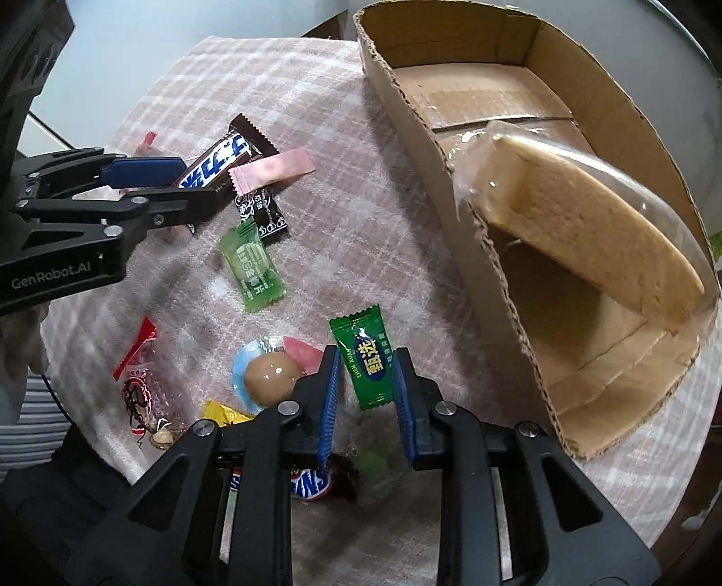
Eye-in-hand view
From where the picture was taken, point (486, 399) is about 0.12 metres away.
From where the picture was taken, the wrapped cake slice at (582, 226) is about 0.06 metres away.
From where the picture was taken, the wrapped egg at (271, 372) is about 0.12 metres away.
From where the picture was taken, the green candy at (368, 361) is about 0.13 metres away.
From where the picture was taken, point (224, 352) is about 0.13 metres away.
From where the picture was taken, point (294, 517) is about 0.11 metres away.
